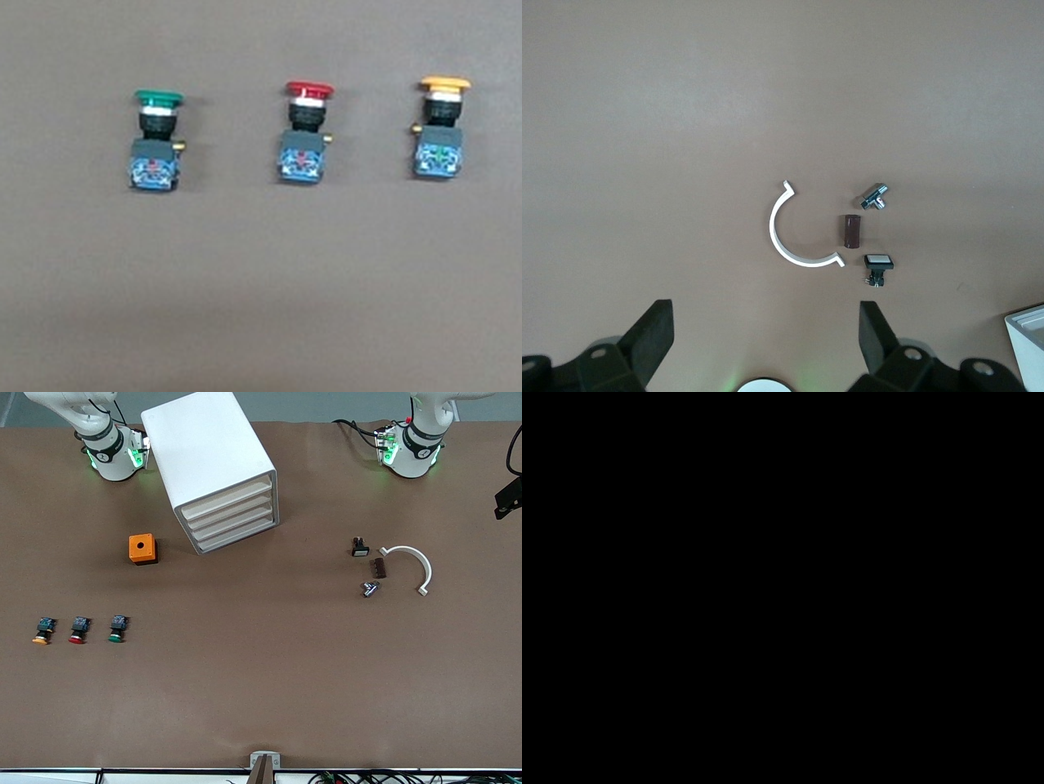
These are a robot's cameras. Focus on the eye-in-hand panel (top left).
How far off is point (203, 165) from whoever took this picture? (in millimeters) Depth: 636 millimeters.
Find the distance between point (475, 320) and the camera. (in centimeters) Its depth is about 61.4 centimeters.
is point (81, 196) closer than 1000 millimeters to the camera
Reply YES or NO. YES
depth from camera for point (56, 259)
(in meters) The camera is 0.654 meters from point (56, 259).
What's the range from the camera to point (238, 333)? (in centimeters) Close to 63.8 centimeters.
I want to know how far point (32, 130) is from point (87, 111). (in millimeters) Around 49 millimeters.
